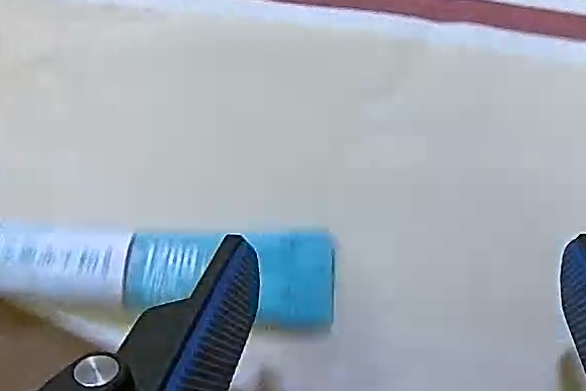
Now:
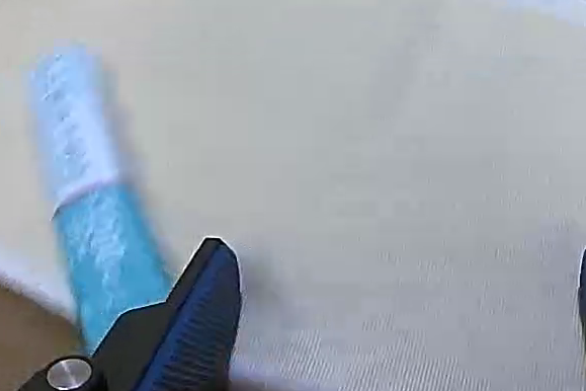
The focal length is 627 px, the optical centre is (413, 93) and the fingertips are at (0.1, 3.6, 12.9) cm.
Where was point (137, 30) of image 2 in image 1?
[147, 91]
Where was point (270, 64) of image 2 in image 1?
[266, 116]
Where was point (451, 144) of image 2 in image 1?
[431, 177]
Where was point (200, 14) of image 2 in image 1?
[202, 75]
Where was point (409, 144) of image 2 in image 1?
[395, 176]
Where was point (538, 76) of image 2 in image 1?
[508, 114]
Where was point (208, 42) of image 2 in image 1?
[211, 99]
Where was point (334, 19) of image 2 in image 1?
[321, 74]
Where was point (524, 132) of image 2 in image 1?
[497, 164]
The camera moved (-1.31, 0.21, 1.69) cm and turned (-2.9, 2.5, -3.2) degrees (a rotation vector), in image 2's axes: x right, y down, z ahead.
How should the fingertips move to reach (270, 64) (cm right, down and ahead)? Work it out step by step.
Match in image 1: (266, 116)
Lens distortion: small
Corrected for the turn = (266, 116) rotated by (2.9, -2.5, 3.2) degrees = (237, 75)
Shift in x = 237 - 270 = -33 px
Pixels from centre = 237 - 413 = -176 px
Depth = (focal length * move right - pixels from centre * move ahead) / shift = (627 * (-1.31) - (-176) * 1.69) / (-33) = (-821.37 - (-297.44)) / (-33) = -523.93 / (-33) = 15.9 cm
Right of the camera = (x - centre x) * depth / focal length = (270 - 413) * 15.9 / 627 = -3.6 cm
Down from the camera = (y - centre y) * depth / focal length = (64 - 93) * 15.9 / 627 = -0.7 cm
From the fingertips = (right, down, depth) - fingertips = (-3.6, -0.7, 15.9) - (0.1, 3.6, 12.9) = (-3.7, -4.3, 3.0) cm
Between the fingers? no
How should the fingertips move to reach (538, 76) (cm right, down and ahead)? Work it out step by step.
Match in image 1: (508, 114)
Lens distortion: small
Corrected for the turn = (508, 114) rotated by (2.9, -2.5, 3.2) degrees = (480, 87)
Shift in x = 480 - 538 = -58 px
Pixels from centre = 480 - 413 = 67 px
Depth = (focal length * move right - pixels from centre * move ahead) / shift = (627 * (-1.31) - 67 * 1.69) / (-58) = (-821.37 - 113.23) / (-58) = -934.6 / (-58) = 16.1 cm
Right of the camera = (x - centre x) * depth / focal length = (538 - 413) * 16.1 / 627 = 3.2 cm
Down from the camera = (y - centre y) * depth / focal length = (76 - 93) * 16.1 / 627 = -0.4 cm
From the fingertips = (right, down, depth) - fingertips = (3.2, -0.4, 16.1) - (0.1, 3.6, 12.9) = (3.1, -4.0, 3.2) cm
Between the fingers? no
